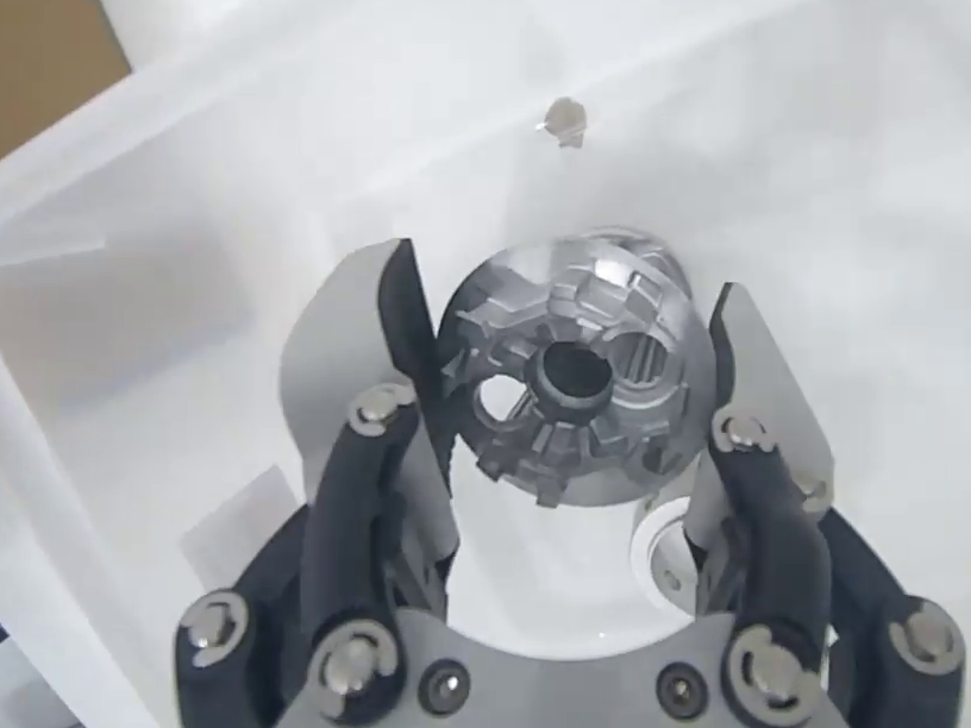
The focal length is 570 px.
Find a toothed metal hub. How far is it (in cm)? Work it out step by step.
Pixel: (589, 331)
Edge pixels: (450, 399), (712, 346)
Span in the image = √((712 - 450)² + (399 - 346)²) = 267 px
Physical span ≈ 5.2 cm
Depth = focal length × physical span / span in the image = 570 × 5.2 / 267 = 11.1 cm
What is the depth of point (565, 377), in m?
0.109
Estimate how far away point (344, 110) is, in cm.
16.4
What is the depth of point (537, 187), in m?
0.157
